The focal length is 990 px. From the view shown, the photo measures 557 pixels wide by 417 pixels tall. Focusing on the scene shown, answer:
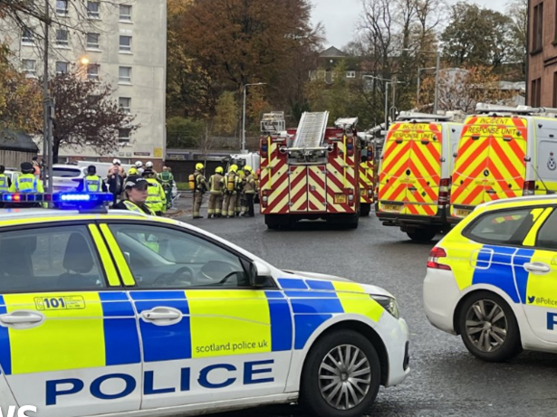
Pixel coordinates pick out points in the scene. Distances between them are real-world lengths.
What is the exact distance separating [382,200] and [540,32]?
94.6 feet

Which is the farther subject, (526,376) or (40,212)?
(526,376)

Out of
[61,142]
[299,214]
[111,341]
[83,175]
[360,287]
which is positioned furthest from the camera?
[61,142]

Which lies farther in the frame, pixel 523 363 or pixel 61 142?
pixel 61 142

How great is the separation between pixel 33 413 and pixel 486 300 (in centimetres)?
436

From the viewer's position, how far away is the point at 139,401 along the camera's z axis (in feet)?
18.1

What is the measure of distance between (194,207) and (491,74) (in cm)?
4070

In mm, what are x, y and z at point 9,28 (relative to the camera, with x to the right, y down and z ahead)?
(-4616, -3095, 16760)

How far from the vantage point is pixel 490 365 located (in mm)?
8184

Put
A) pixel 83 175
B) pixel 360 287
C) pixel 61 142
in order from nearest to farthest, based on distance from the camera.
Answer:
1. pixel 360 287
2. pixel 83 175
3. pixel 61 142

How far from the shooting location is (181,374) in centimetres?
565

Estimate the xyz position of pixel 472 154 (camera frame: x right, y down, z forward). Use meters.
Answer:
(3.68, -1.03, 18.97)

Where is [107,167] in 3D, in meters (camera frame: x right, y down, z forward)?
(-6.77, -1.61, 38.80)

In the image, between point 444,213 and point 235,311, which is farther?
point 444,213

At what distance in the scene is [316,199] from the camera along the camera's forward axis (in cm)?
2457

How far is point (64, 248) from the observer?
18.2 ft

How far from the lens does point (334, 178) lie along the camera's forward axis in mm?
24568

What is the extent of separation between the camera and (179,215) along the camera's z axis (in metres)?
34.2

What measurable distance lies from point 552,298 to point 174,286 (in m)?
3.47

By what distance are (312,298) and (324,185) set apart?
1842 centimetres

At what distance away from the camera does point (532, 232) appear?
823 cm

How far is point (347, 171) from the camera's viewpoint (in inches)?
967

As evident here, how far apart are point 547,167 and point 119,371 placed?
14698mm
